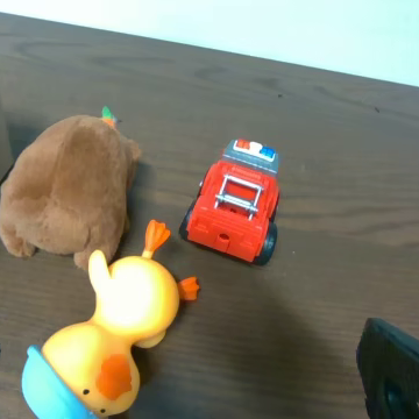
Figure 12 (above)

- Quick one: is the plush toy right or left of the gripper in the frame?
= left
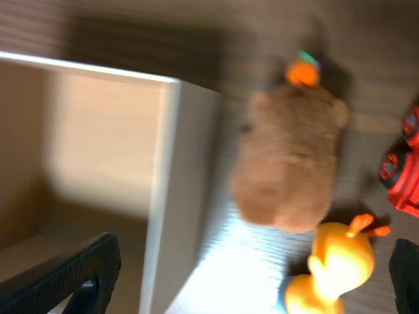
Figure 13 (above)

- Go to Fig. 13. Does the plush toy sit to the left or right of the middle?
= right
